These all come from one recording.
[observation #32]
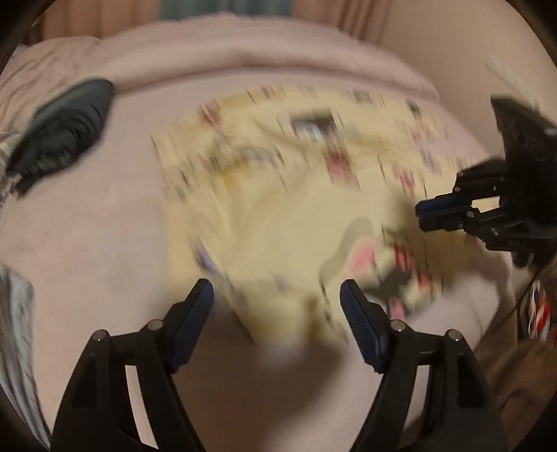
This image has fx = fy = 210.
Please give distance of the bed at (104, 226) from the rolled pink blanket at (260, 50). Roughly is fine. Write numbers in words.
Fifty centimetres.
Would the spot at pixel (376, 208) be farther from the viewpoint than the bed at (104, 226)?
Yes.
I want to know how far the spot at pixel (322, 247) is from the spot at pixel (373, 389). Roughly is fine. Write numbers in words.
Fourteen centimetres.
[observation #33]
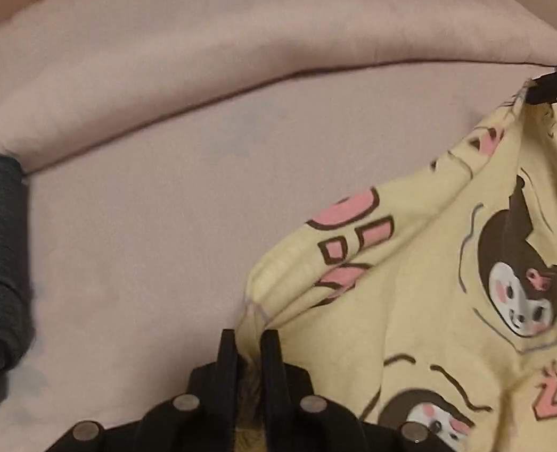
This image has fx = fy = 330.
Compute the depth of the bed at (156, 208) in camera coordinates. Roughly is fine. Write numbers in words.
Twenty-five centimetres.
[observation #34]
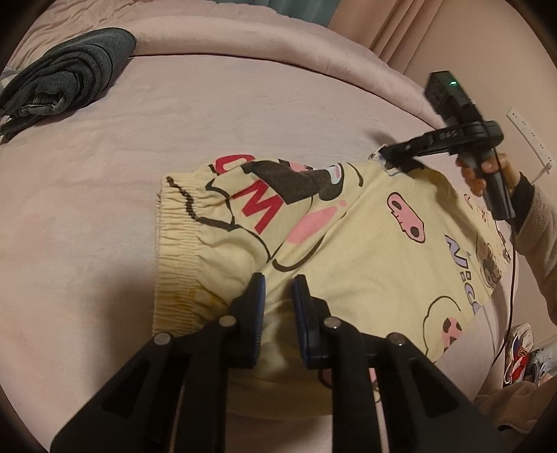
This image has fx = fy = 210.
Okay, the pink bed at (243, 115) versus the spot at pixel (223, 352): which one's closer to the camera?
The spot at pixel (223, 352).
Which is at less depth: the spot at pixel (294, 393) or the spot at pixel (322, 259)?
The spot at pixel (294, 393).
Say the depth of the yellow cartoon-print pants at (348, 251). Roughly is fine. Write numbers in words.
Thirteen centimetres.
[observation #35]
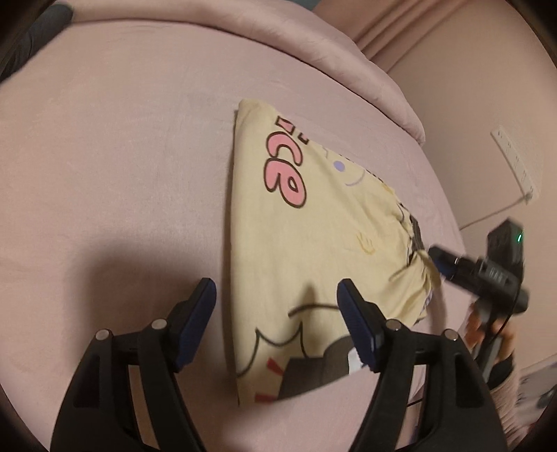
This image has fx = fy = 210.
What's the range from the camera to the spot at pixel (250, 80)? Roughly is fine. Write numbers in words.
Twenty-seven centimetres.
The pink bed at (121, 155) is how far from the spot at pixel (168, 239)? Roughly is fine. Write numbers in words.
Eight centimetres.
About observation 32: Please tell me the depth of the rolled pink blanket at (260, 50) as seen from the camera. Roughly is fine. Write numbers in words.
Thirty-eight centimetres.
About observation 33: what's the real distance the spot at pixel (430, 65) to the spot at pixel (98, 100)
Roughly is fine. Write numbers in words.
Forty-three centimetres.
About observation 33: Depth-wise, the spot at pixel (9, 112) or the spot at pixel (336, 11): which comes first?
The spot at pixel (9, 112).
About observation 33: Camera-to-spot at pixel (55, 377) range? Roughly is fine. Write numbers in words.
Sixteen centimetres.
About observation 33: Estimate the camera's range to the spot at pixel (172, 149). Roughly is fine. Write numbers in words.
Twenty-nine centimetres.
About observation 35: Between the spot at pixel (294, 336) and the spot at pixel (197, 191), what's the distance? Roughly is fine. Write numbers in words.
Thirteen centimetres.
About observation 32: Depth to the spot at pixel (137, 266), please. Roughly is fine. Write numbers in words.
Fifteen centimetres.
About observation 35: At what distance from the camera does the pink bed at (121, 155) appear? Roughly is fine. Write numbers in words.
Thirteen centimetres.
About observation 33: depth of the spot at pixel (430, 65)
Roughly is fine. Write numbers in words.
Forty centimetres.
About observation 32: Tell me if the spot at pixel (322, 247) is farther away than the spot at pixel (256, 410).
Yes.
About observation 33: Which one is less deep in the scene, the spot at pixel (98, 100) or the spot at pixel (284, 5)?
The spot at pixel (98, 100).
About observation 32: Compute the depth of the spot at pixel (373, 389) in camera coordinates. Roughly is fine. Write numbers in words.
Twelve centimetres.
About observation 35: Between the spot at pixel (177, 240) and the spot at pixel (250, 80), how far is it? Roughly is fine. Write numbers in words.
Twenty-seven centimetres.
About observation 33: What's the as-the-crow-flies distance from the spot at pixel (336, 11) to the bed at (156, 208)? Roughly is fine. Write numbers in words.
Thirty-two centimetres.
